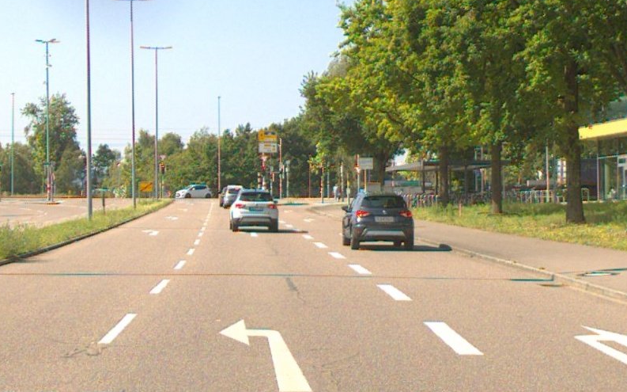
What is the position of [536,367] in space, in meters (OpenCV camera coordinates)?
(1.93, 1.42, 11.05)

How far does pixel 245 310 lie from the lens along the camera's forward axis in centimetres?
1577

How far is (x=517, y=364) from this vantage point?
11.3m

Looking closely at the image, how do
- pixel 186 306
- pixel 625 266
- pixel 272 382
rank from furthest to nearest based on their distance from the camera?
pixel 625 266
pixel 186 306
pixel 272 382

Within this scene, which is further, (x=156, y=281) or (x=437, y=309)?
(x=156, y=281)

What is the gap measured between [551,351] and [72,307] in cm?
650

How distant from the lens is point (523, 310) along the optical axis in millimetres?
16503

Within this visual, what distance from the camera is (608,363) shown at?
37.9ft

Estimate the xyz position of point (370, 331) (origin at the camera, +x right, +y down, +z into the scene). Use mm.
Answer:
(615, 1382, 13717)

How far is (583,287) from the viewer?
20.8 metres

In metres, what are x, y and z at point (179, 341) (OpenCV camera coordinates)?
(-1.32, 1.37, 12.64)

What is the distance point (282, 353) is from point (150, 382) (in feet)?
6.45

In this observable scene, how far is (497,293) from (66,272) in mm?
7822

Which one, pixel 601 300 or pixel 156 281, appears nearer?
pixel 601 300

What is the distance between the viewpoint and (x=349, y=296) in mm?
17921

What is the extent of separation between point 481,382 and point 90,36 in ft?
138

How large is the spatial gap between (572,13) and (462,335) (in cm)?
2374

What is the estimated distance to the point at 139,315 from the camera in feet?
49.9

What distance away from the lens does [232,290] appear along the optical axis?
18835 millimetres

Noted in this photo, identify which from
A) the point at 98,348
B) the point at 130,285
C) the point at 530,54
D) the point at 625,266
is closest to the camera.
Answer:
the point at 98,348

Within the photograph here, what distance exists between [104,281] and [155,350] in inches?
357

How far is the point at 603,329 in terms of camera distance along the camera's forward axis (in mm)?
14371

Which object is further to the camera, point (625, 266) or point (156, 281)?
point (625, 266)
